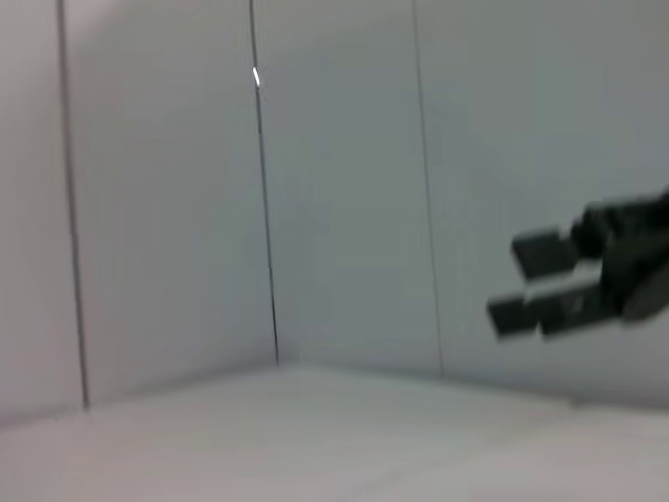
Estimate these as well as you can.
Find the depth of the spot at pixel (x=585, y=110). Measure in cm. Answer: 79.1
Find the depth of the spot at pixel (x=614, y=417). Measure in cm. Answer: 58.6
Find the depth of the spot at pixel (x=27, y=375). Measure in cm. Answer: 92.0
